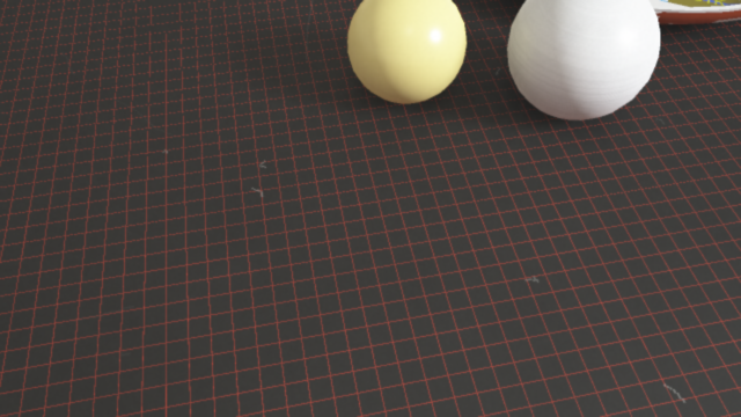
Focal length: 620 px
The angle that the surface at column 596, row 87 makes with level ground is 82°.
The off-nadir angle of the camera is 38°.
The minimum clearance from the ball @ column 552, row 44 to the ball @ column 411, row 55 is 19 mm.
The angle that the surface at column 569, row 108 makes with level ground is 72°.
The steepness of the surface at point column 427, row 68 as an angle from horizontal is 77°.
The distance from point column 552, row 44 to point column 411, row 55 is 60 mm.
